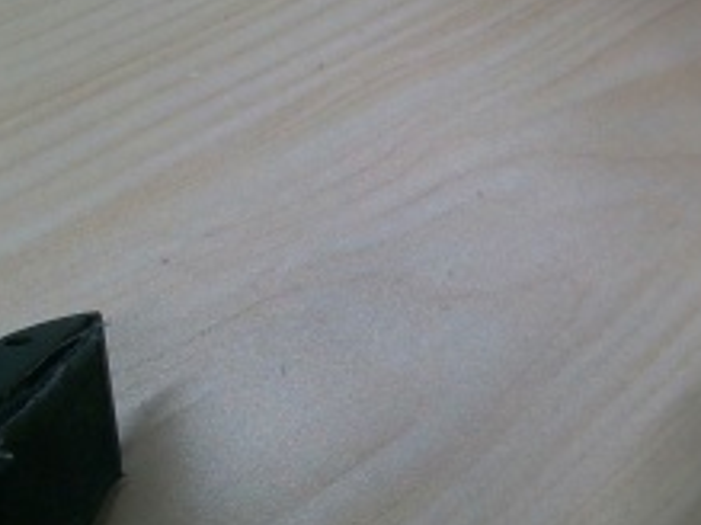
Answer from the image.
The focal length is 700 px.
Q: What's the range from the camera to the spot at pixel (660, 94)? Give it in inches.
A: ~5.2 inches
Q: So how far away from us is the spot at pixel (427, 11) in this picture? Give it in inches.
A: ~5.7 inches
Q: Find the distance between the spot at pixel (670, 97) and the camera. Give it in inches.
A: ~5.2 inches
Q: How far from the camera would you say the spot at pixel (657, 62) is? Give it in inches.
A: ~5.4 inches
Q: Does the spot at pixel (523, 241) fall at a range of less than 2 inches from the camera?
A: No
